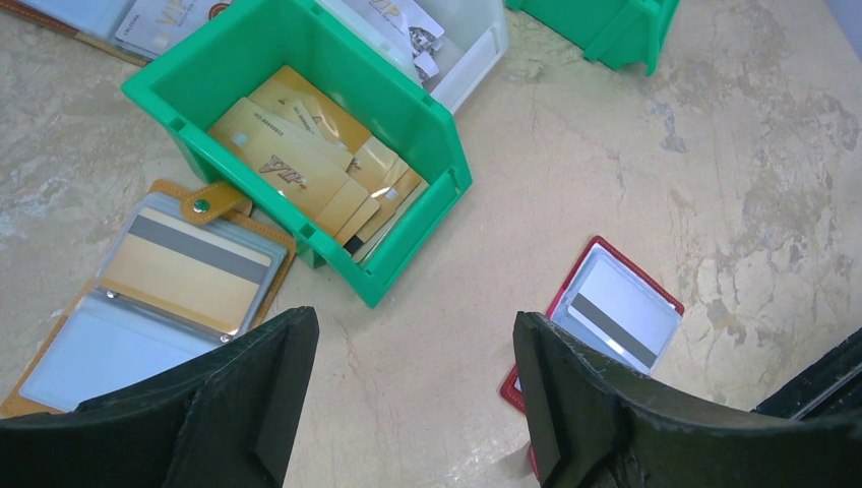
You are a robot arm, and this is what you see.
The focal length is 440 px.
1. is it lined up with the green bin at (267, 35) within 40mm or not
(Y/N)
N
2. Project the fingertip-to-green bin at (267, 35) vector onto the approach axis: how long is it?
Approx. 217mm.
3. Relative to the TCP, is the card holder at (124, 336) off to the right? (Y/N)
N
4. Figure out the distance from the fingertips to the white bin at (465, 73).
My estimate: 245mm.
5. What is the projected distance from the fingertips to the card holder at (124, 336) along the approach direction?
53mm or so.
